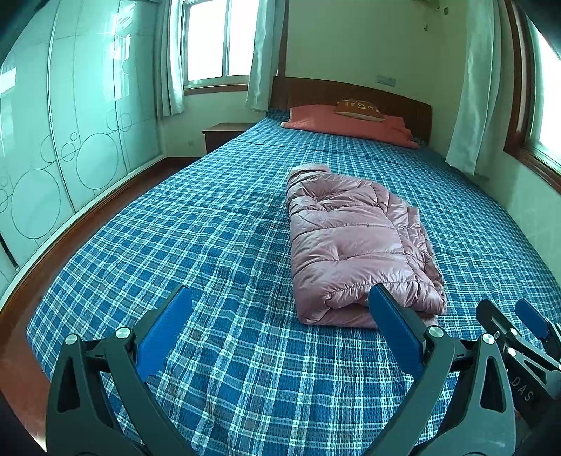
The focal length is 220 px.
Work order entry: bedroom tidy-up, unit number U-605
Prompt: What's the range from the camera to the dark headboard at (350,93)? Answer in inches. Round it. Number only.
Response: 62

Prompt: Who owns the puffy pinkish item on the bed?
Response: Can't tell from the photo.

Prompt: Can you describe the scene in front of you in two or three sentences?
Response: I'm looking across a bedroom at a large bed covered with a blue and white plaid sheet, with a puffy pinkish item lying on it and reddish pillows at the far end. There are curtained windows at the back and on the right, and glossy pale green panels with circle patterns on the left. Dark gripper parts with blue pads show along the bottom of my view.

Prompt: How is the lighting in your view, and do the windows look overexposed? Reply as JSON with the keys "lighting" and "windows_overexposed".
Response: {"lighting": "bright daylight", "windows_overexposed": true}

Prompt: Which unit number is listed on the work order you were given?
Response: The work order lists unit number U-605.

